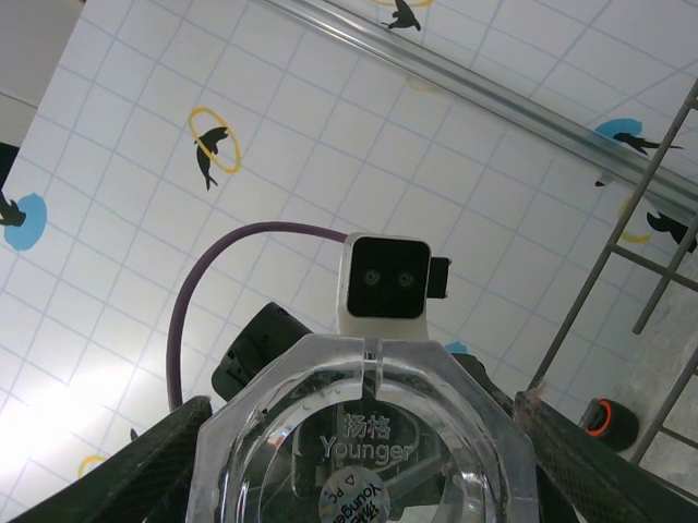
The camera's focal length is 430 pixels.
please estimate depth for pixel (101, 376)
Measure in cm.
67.8 cm
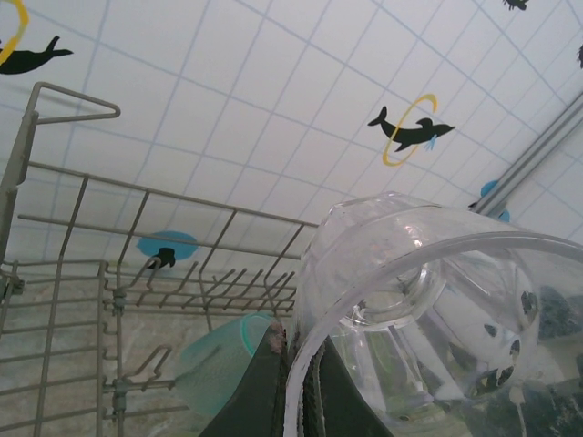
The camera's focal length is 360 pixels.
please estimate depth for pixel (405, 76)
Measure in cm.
49.9 cm
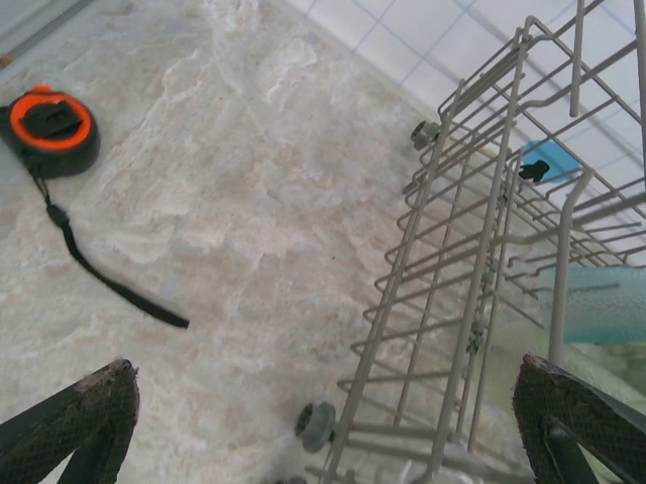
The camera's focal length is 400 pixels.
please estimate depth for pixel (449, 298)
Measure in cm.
41.1 cm
